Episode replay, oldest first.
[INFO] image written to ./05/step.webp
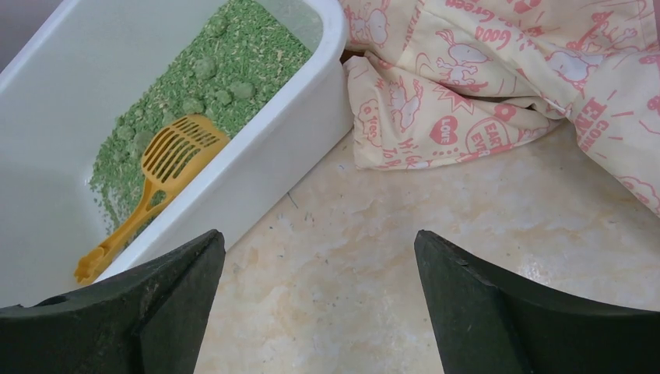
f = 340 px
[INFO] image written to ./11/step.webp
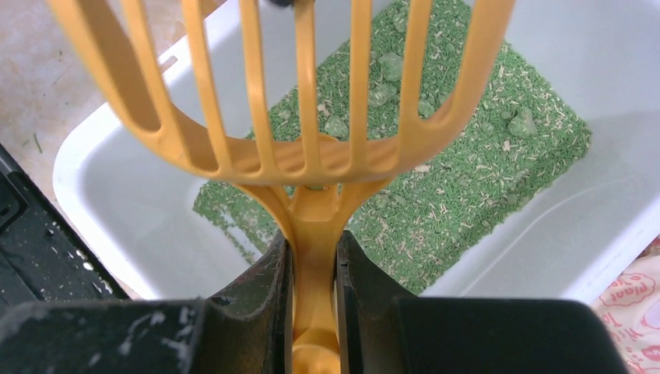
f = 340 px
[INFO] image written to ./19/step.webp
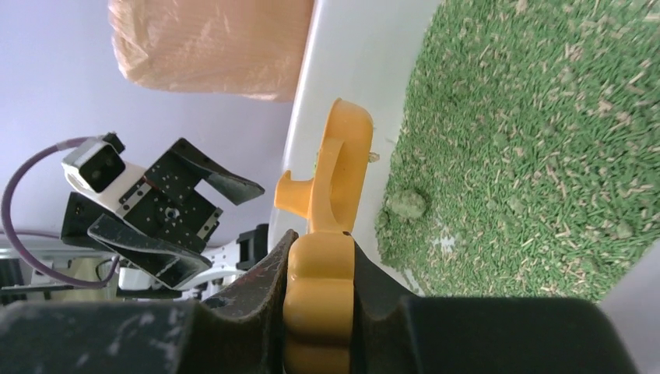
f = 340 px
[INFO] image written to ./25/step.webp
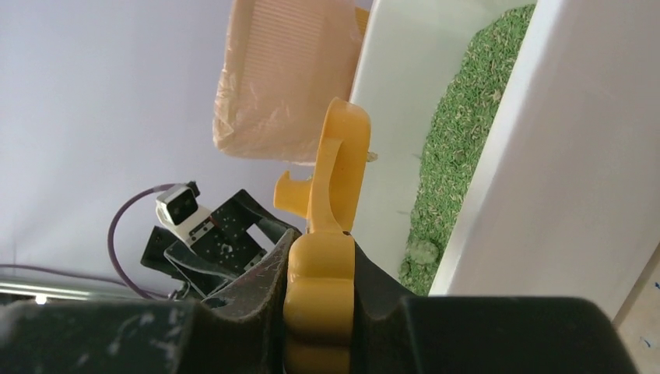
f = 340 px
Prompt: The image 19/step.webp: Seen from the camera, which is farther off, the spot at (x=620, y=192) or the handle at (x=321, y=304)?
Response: Looks like the spot at (x=620, y=192).

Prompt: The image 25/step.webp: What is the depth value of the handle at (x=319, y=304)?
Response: It's roughly 8.9 cm from the lens.

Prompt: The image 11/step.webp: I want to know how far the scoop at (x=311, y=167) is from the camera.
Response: 9.1 cm from the camera.

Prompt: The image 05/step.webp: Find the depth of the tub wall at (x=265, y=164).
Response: Looks like 28.1 cm.

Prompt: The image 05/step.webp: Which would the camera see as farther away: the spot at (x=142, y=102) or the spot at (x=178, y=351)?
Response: I'd go with the spot at (x=142, y=102).

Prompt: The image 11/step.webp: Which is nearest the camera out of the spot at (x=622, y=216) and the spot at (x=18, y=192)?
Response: The nearer one is the spot at (x=622, y=216).

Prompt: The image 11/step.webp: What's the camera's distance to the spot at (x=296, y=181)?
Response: Looks like 9.3 cm.

